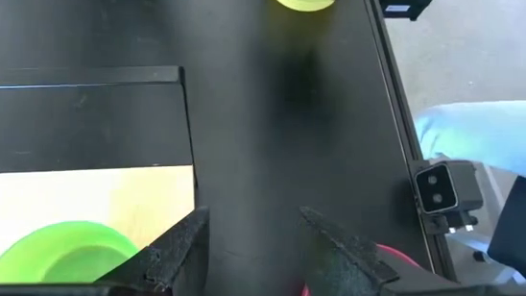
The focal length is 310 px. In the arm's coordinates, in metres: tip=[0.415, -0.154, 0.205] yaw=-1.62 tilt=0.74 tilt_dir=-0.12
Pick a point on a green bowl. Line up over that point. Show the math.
Green bowl: at (72, 250)
Where the gripper would land: (223, 265)
Error right in the picture: about -0.121 m
Error up in the picture: about 0.005 m
Picture right, in the arm's axes = (cos(yaw), sin(yaw)) = (cos(-1.62), sin(-1.62)) = (-0.049, -0.999)
Picture up, in the arm's axes = (-sin(yaw), cos(yaw)) = (0.999, -0.049)
Move = error right * picture right + error up * picture up = -0.121 * (-0.049, -0.999) + 0.005 * (0.999, -0.049) = (0.011, 0.121) m
Goal = tip + move = (0.415, -0.154) + (0.011, 0.121) = (0.426, -0.033) m
Distance to move = sqrt(0.011^2 + 0.121^2) = 0.121 m
Already lined up (within 0.02 m)? 0.121 >= 0.02, so no
